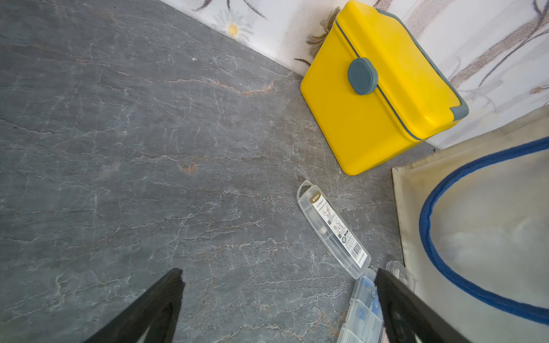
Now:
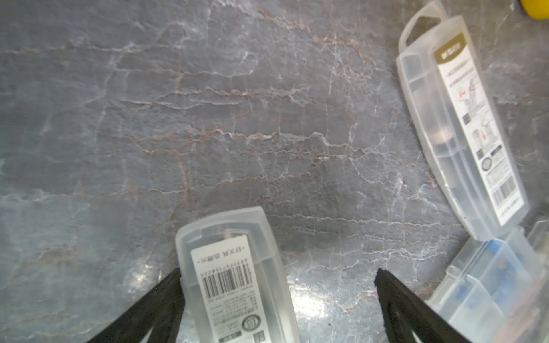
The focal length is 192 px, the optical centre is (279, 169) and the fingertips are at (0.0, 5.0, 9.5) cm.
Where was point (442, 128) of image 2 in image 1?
[321, 227]
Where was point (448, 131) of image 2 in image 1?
[324, 228]
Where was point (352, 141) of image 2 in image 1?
[286, 239]
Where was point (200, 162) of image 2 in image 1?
[218, 262]
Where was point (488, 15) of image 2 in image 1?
[331, 177]
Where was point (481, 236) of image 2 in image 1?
[355, 276]
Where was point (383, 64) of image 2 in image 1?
[293, 203]
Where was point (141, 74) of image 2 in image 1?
[193, 226]
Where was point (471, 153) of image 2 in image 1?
[336, 236]
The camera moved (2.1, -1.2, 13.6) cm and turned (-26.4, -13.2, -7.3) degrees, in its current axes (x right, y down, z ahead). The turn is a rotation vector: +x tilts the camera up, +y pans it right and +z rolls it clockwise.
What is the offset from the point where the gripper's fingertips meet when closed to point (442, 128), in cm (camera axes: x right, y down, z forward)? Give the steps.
Match in image 1: (321, 227)
Lens distortion: small
Corrected for the turn = (321, 227) rotated by (26.4, 13.2, 7.3) degrees = (366, 145)
Disparity in x = 366 - 442 = -76 px
Pixels from centre = 366 - 279 = 87 px
Depth = (focal length · move right - pixels from centre · move ahead) / disparity = (192 · 2.1 - 87 · 13.6) / (-76) = (403.2 - 1183.2) / (-76) = -780 / (-76) = 10.3 cm
Right of the camera = (x - centre x) · depth / focal length = (442 - 279) · 10.3 / 192 = 8.7 cm
Down from the camera = (y - centre y) · depth / focal length = (128 - 169) · 10.3 / 192 = -2.2 cm
From the fingertips = (right, down, depth) - fingertips = (8.7, -2.2, 10.3) - (0.0, 5.0, 9.5) = (8.7, -7.2, 0.8) cm
Would the fingertips close on that exact spot? no
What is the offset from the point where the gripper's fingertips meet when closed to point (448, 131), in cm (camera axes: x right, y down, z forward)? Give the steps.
Match in image 1: (324, 228)
Lens distortion: small
Corrected for the turn = (324, 228) rotated by (26.4, 13.2, 7.3) degrees = (369, 147)
Disparity in x = 369 - 448 = -79 px
Pixels from centre = 369 - 279 = 90 px
Depth = (focal length · move right - pixels from centre · move ahead) / disparity = (192 · 2.1 - 90 · 13.6) / (-79) = (403.2 - 1224) / (-79) = -820.8 / (-79) = 10.4 cm
Right of the camera = (x - centre x) · depth / focal length = (448 - 279) · 10.4 / 192 = 9.2 cm
Down from the camera = (y - centre y) · depth / focal length = (131 - 169) · 10.4 / 192 = -2.1 cm
From the fingertips = (right, down, depth) - fingertips = (9.2, -2.1, 10.4) - (0.0, 5.0, 9.5) = (9.2, -7.1, 0.9) cm
Would the fingertips close on that exact spot? no
